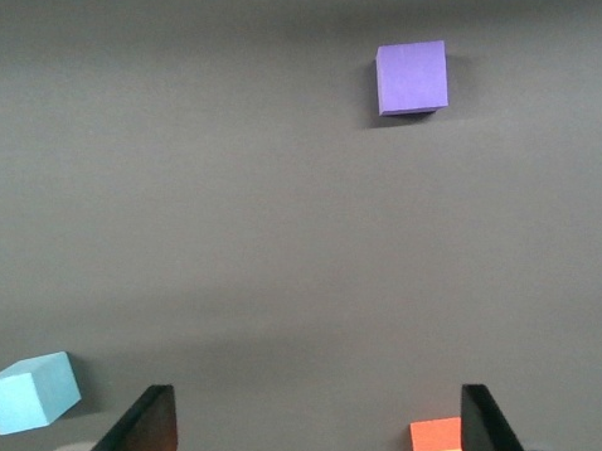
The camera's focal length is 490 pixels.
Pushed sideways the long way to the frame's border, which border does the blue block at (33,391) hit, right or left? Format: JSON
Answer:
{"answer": "right"}
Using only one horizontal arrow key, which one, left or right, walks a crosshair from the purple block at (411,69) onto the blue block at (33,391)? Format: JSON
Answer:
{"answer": "left"}
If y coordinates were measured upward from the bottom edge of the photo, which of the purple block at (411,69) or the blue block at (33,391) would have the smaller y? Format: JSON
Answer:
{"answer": "the blue block"}
